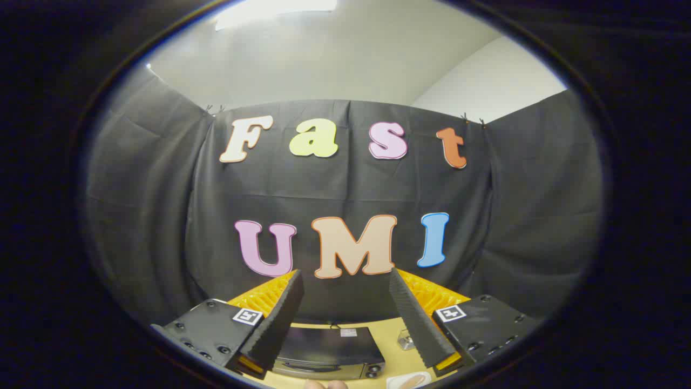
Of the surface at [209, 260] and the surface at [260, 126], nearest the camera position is the surface at [209, 260].
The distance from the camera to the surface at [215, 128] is 757 millimetres.
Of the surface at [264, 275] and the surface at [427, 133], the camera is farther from the surface at [427, 133].
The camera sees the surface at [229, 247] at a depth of 666 millimetres.
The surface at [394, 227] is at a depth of 728 millimetres.
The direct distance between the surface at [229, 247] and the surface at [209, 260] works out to 182 millimetres.
